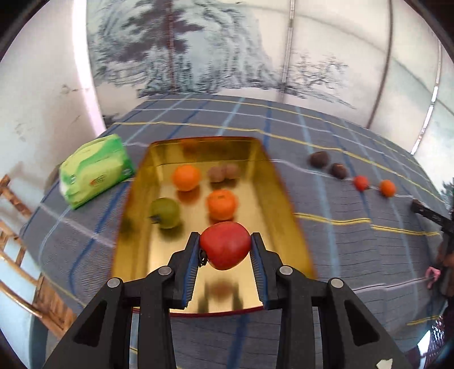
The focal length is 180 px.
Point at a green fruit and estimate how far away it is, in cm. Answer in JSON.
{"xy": [166, 213], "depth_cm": 18.3}
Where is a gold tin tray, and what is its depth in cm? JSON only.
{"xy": [284, 221], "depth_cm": 19.1}
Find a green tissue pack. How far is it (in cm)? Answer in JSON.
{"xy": [96, 170], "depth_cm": 21.0}
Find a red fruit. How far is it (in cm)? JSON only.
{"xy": [226, 250], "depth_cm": 10.2}
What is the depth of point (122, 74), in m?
0.597
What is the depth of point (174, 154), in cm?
27.4
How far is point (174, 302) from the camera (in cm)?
6.1
